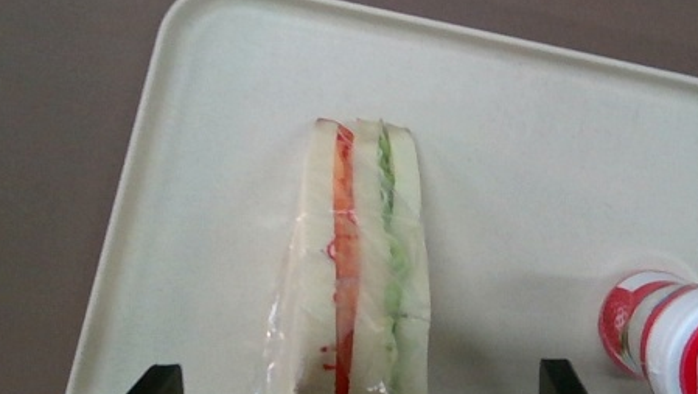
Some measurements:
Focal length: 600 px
**Question:** Robot self-check: advance 30 cm in gripper direction; still short of the tray at pixel (523, 140)?
1. No 2. Yes
**Answer:** 1. No

**Question:** Checking alignment with the tray at pixel (523, 140): does the arm go left or right?
1. left 2. right
**Answer:** 2. right

**Question:** How far above or below the gripper's pointing line is the tray at pixel (523, 140) in the wrist camera image?
1. 3.5 cm down 2. 3.5 cm up
**Answer:** 2. 3.5 cm up

